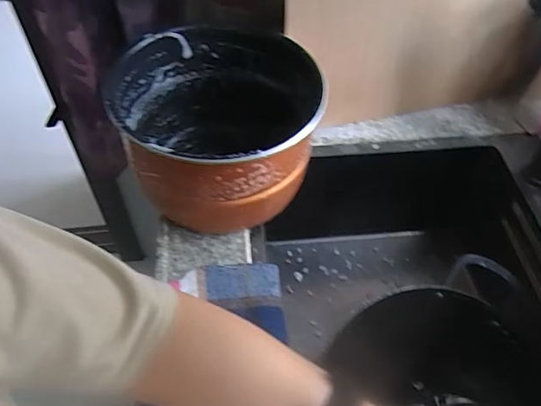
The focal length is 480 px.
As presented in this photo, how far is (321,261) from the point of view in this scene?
2.667 feet

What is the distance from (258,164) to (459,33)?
0.380m

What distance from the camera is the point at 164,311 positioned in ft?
0.910

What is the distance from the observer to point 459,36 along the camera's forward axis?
0.662 meters

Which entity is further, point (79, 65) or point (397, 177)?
point (79, 65)

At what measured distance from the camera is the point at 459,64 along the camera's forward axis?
0.699 meters

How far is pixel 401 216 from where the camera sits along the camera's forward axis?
2.649 feet

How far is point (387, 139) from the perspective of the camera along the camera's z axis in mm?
710

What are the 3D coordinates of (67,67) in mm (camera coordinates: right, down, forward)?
(-347, -233, 830)

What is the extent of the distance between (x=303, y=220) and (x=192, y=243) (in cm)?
25.4

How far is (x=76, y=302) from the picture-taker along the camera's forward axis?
249 mm

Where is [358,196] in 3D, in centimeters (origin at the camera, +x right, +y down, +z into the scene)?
(14.0, -1.0, 76.2)

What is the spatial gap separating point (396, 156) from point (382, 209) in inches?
4.82

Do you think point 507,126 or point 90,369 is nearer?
point 90,369

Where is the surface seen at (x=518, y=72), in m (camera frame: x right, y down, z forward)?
(0.384, -0.203, 0.736)

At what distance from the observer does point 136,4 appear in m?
0.766

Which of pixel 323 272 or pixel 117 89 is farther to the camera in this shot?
pixel 323 272

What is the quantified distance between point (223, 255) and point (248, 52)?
10.38 inches

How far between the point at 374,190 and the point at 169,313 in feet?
1.734

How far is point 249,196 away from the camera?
1.721ft

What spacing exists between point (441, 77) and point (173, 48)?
39.3 cm

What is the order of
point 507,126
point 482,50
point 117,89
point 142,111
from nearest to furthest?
point 117,89 → point 142,111 → point 482,50 → point 507,126

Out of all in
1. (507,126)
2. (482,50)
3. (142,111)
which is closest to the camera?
(142,111)
